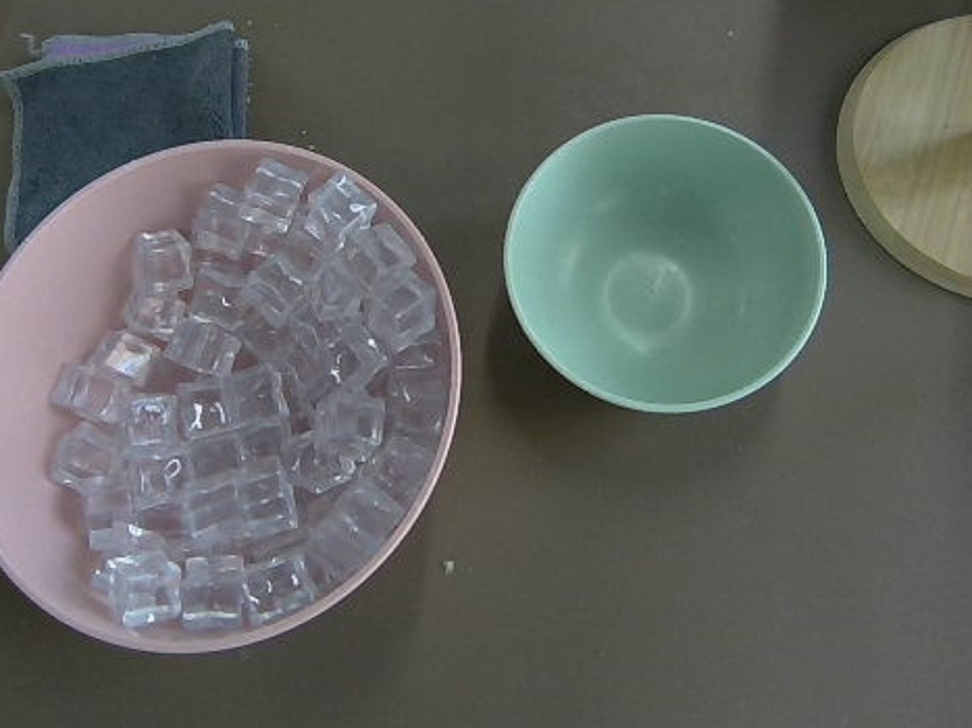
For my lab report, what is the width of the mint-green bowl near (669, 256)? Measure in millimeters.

Around 134 mm.

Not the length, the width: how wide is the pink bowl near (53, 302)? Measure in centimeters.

Around 19.8 cm.

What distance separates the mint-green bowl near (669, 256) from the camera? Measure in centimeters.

Around 45.5 cm.

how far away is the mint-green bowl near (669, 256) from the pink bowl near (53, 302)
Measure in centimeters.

Around 27.7 cm.

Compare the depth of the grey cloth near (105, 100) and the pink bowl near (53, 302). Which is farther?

The grey cloth.

